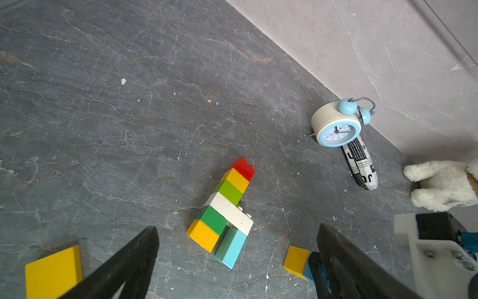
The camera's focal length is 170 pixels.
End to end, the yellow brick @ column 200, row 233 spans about 3.6cm.
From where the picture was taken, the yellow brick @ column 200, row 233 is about 19.7cm away.
